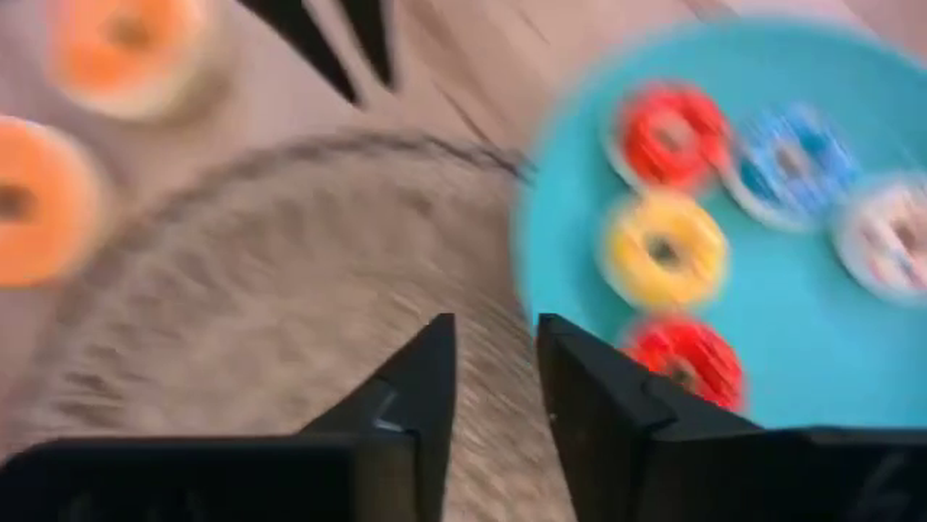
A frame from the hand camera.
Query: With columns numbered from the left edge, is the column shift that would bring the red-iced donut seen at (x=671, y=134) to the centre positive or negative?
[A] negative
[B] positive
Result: A
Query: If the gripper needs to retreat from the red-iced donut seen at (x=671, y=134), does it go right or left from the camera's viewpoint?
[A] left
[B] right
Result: A
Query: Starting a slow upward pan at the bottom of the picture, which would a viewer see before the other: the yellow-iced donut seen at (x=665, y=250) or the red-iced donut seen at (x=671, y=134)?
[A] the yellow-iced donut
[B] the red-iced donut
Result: A
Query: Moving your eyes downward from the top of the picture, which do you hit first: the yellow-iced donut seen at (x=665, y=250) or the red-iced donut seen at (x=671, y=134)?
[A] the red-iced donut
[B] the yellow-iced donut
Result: A
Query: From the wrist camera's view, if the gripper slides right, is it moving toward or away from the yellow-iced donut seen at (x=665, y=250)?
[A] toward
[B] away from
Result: A
